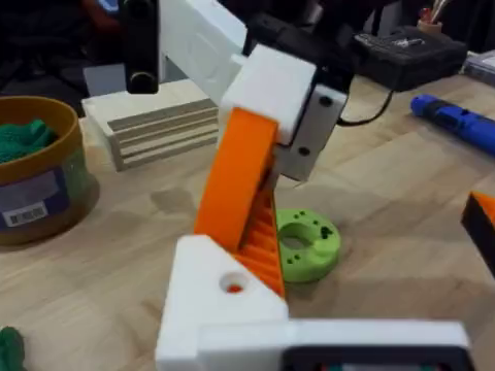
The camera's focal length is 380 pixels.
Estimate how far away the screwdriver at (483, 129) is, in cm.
57.7
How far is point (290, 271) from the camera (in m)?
0.342
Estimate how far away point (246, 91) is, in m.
0.159
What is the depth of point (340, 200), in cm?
45.5
